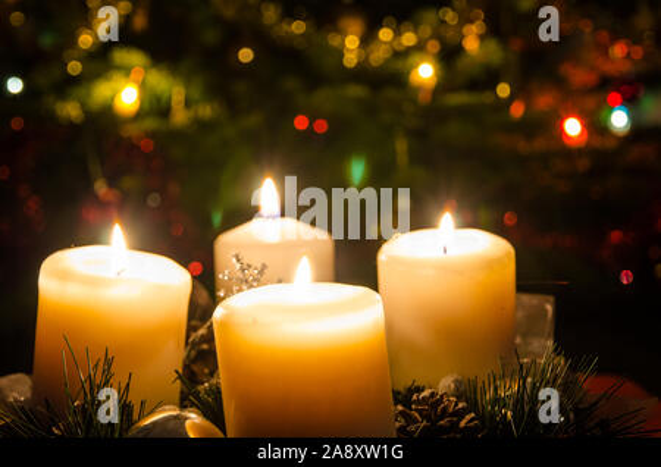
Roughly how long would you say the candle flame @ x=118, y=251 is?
About 2.2 cm.
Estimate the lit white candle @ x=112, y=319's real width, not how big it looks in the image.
About 6.0 cm.
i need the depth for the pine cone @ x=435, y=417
About 40.3 cm.
